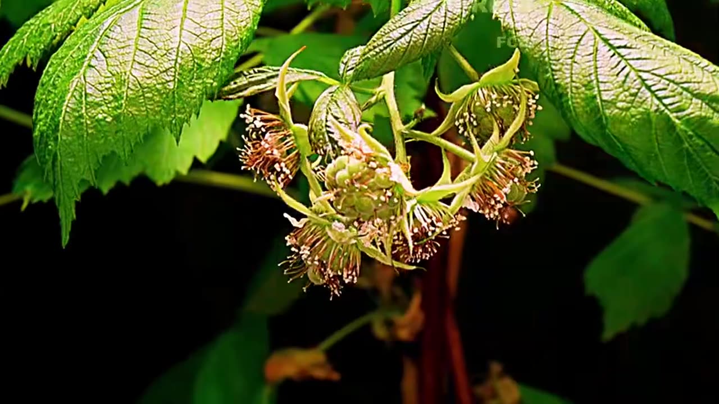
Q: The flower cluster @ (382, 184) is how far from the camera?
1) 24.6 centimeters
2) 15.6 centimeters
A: 2
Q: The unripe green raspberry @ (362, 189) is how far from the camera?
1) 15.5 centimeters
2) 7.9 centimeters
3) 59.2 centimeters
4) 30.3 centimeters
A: 1
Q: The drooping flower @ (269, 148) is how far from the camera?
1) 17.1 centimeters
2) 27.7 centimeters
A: 1
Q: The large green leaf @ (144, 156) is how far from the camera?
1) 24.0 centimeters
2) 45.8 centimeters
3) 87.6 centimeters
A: 1
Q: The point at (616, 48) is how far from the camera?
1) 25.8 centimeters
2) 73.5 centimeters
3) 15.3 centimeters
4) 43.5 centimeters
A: 3
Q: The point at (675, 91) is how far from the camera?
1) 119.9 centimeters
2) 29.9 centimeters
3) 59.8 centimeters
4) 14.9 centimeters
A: 4
